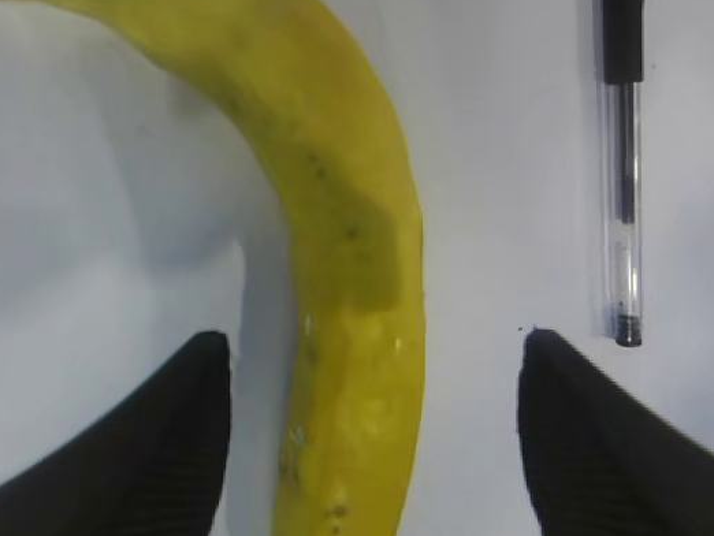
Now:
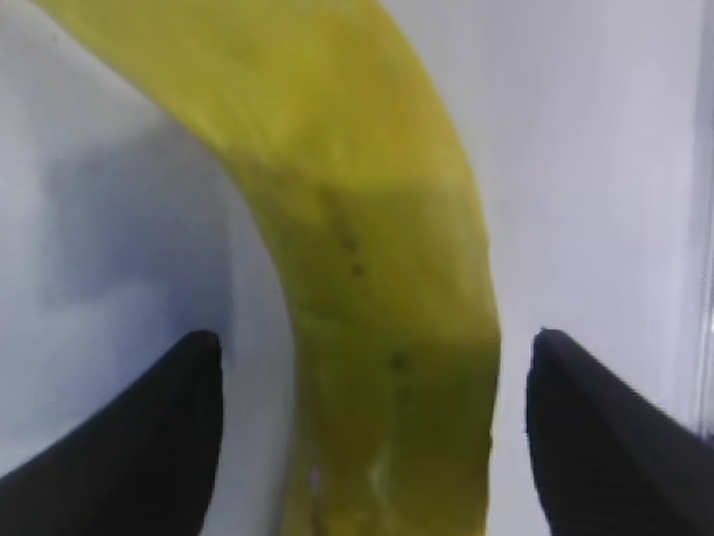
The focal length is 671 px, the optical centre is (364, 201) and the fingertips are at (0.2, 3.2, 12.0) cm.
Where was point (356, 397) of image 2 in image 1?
[324, 261]
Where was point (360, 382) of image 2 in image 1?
[326, 250]
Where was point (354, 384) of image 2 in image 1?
[322, 252]
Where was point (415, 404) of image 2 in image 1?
[363, 262]
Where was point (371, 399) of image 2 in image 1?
[334, 261]
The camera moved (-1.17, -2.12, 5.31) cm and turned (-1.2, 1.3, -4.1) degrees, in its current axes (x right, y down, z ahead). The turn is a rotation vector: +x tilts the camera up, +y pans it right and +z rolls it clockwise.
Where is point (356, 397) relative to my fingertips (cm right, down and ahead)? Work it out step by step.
In image 1: (324, 261)
Lens distortion: small
Without the rotation = (324, 261) rotated by (1.2, -1.3, 4.1) degrees = (305, 243)
Shift in y = 243 − 397 = -154 px
Pixels from centre = 243 − 201 = 42 px
Depth = (focal length × move down − pixels from centre × move ahead) / shift = (671 × (-2.12) − 42 × 5.31) / (-154) = (-1422.52 − 223.02) / (-154) = -1645.54 / (-154) = 10.7 cm
Right of the camera = (x − centre x) × depth / focal length = (356 − 364) × 10.7 / 671 = -0.1 cm
Down from the camera = (y − centre y) × depth / focal length = (397 − 201) × 10.7 / 671 = 3.1 cm
Offset = (right, down, depth) − fingertips = (-0.1, 3.1, 10.7) − (0.2, 3.2, 12.0) = (-0.3, -0.1, -1.3) cm
Would closing now pinch that exact spot? yes
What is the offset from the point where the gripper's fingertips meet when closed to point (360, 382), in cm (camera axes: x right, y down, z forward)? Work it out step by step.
In image 1: (326, 250)
Lens distortion: small
Without the rotation = (326, 250) rotated by (1.2, -1.3, 4.1) degrees = (308, 233)
Shift in y = 233 − 382 = -149 px
Pixels from centre = 233 − 201 = 32 px
Depth = (focal length × move down − pixels from centre × move ahead) / shift = (671 × (-2.12) − 32 × 5.31) / (-149) = (-1422.52 − 169.92) / (-149) = -1592.44 / (-149) = 10.7 cm
Right of the camera = (x − centre x) × depth / focal length = (360 − 364) × 10.7 / 671 = -0.1 cm
Down from the camera = (y − centre y) × depth / focal length = (382 − 201) × 10.7 / 671 = 2.9 cm
Offset = (right, down, depth) − fingertips = (-0.1, 2.9, 10.7) − (0.2, 3.2, 12.0) = (-0.3, -0.3, -1.3) cm
Would closing now pinch that exact spot? yes
